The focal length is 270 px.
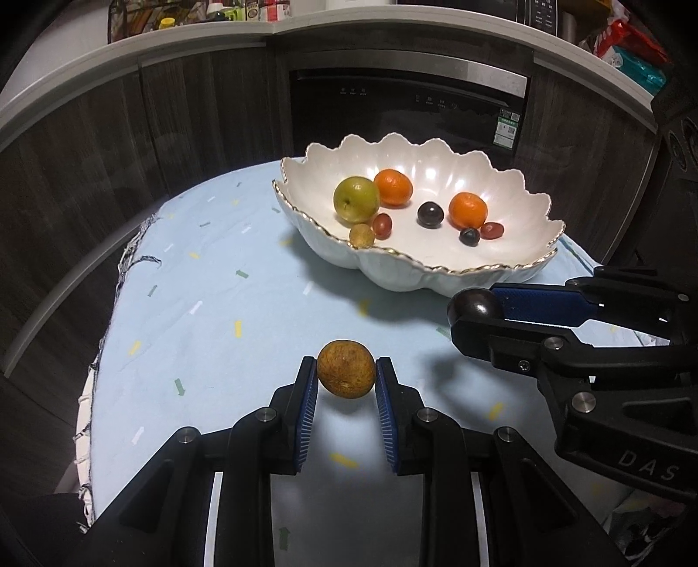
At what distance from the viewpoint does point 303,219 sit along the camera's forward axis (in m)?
0.162

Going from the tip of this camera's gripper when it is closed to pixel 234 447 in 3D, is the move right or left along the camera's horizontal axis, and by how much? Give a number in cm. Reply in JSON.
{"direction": "left", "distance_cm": 3.1}

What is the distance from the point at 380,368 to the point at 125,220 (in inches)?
22.99

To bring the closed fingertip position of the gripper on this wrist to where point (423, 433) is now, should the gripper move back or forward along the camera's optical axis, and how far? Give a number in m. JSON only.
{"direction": "back", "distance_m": 0.059}

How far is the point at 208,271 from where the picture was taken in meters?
0.229

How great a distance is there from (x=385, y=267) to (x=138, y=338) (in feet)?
0.661

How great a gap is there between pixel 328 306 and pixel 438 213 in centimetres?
15.3

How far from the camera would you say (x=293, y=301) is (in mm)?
206

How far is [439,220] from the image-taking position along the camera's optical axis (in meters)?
0.258

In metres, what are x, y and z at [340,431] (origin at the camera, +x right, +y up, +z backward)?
(-0.002, -0.077, -0.139)

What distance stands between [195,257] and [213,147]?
0.453 metres

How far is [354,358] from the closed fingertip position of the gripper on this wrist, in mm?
24

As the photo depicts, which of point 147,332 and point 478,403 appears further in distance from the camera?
point 147,332

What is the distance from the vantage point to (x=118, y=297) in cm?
19.8

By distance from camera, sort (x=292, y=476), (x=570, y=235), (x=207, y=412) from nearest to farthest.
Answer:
(x=292, y=476), (x=207, y=412), (x=570, y=235)

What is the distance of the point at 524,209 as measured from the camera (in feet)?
0.783

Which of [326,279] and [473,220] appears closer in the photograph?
[326,279]

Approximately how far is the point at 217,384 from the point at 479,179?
0.360m

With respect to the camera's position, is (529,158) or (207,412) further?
(529,158)

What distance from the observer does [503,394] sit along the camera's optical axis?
0.487 ft

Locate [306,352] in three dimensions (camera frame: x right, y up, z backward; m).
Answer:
(-0.025, -0.037, -0.176)

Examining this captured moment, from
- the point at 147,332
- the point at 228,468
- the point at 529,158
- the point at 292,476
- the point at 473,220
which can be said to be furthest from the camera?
the point at 529,158

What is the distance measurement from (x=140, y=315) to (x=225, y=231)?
13.3cm

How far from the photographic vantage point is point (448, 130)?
1.536 feet

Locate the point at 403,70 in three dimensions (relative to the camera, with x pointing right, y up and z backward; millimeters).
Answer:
(128, 487, -414)

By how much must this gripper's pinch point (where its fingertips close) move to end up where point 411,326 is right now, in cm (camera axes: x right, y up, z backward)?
(4.9, 1.2, -6.0)

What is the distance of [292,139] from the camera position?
689mm
